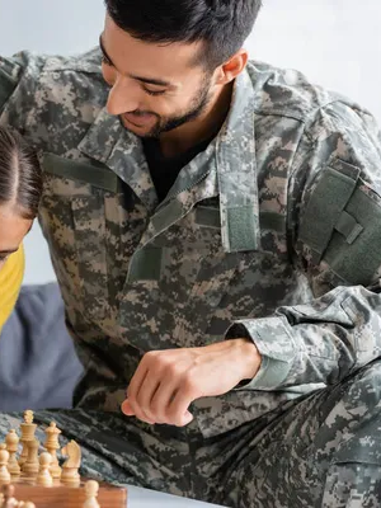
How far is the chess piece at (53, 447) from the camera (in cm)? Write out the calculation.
Endpoints: (52, 422), (53, 479)
Physical size ≈ 6.6 cm
Apparent size = √((53 − 52)² + (479 − 422)²) = 57 px
Focal length ≈ 1920 px
Depth = focal length × physical size / apparent size = 1920 × 6.6 / 57 = 222.3 cm
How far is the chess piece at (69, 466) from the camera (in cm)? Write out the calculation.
Endpoints: (72, 440), (70, 486)
Physical size ≈ 5.1 cm
Apparent size = √((72 − 70)² + (486 − 440)²) = 46 px
Depth = focal length × physical size / apparent size = 1920 × 5.1 / 46 = 212.9 cm
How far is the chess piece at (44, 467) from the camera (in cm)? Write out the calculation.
Endpoints: (44, 451), (46, 486)
Physical size ≈ 3.9 cm
Apparent size = √((46 − 44)² + (486 − 451)²) = 35 px
Depth = focal length × physical size / apparent size = 1920 × 3.9 / 35 = 213.9 cm
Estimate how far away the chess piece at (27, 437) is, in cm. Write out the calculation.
Endpoints: (29, 409), (27, 473)
Physical size ≈ 7.4 cm
Apparent size = √((29 − 27)² + (473 − 409)²) = 64 px
Depth = focal length × physical size / apparent size = 1920 × 7.4 / 64 = 222.0 cm
